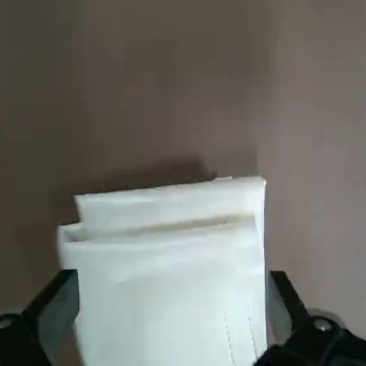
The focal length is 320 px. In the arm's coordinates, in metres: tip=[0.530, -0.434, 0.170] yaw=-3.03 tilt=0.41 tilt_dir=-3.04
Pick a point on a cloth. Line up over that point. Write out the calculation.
Cloth: pixel (167, 253)
Spot straight below the gripper: (123, 211)
Error right in the image: about 0.033 m
Error up in the image: about -0.037 m
Image right, in the arm's axes = (cos(yaw), sin(yaw)) = (cos(-3.03), sin(-3.03)) = (-0.994, -0.111)
Image up, in the arm's axes = (-sin(yaw), cos(yaw)) = (0.111, -0.994)
Move = error right * image right + error up * image up = 0.033 * (-0.994, -0.111) + (-0.037) * (0.111, -0.994) = (-0.037, 0.033) m
Goal = tip + move = (0.530, -0.434) + (-0.037, 0.033) = (0.493, -0.401) m
Distance to move = sqrt((-0.037)^2 + 0.033^2) = 0.050 m
Lined up before the move (within 0.02 m)? 0.050 >= 0.02, so no
